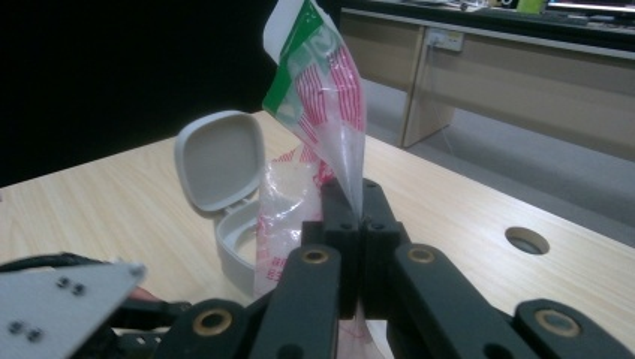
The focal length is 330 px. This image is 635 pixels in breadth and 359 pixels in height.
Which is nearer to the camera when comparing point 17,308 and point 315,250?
point 315,250

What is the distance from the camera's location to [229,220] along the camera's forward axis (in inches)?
10.31

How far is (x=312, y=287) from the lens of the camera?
6.2 centimetres

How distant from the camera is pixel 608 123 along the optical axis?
4.221 feet

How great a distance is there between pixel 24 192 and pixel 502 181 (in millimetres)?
1918

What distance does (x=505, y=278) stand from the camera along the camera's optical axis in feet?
1.154

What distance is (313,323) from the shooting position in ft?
0.175

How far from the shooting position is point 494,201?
0.469 m

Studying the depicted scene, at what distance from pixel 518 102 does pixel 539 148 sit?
805 mm

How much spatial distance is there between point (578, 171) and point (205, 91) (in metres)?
2.059

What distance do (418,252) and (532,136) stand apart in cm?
260.4

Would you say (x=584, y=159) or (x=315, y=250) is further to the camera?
(x=584, y=159)

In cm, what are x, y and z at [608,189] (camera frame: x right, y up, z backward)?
(155.6, -5.1, -172.2)

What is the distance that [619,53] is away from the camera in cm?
112.1

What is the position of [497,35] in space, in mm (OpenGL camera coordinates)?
(756, 604, -1348)

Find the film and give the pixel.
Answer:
[322,105]

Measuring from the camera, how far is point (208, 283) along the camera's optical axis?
33.3cm

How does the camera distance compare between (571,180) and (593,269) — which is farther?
(571,180)
